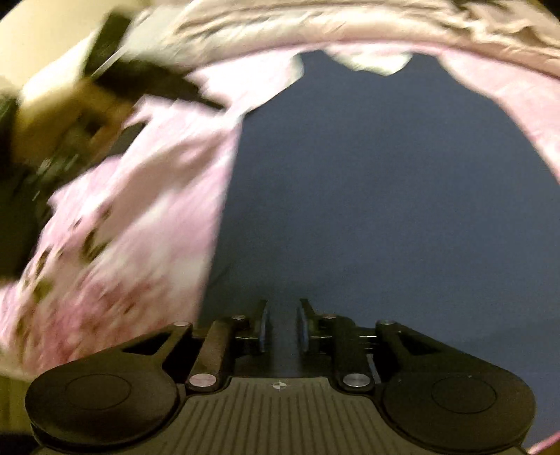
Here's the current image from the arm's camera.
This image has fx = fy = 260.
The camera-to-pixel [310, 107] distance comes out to 11.8in.
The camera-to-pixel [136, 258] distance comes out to 9.7in.
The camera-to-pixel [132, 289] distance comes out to 9.1in.
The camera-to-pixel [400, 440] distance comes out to 1.5in.
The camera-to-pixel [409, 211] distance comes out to 8.1in.
